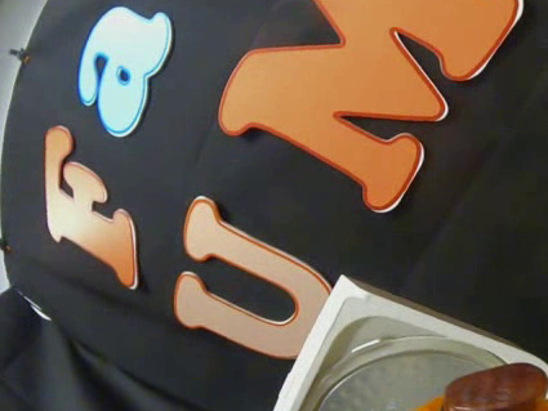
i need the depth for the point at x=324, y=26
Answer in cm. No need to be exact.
The point at x=324, y=26 appears at a camera distance of 51 cm.
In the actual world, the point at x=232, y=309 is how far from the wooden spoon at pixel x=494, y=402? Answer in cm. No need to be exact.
Straight-line distance, the point at x=232, y=309 to the wooden spoon at pixel x=494, y=402: 69 cm.
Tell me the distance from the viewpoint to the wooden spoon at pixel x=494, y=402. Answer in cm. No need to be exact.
The camera is separated from the wooden spoon at pixel x=494, y=402 by 8 cm.
